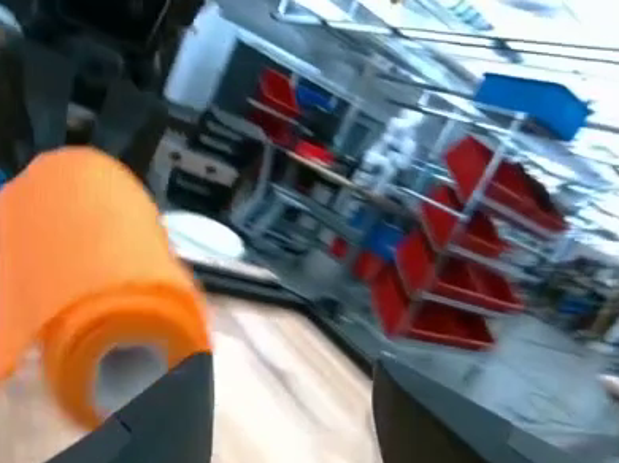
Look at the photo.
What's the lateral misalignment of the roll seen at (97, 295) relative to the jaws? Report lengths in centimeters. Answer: 4.3 left
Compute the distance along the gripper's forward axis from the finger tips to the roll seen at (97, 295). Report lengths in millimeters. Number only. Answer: 7
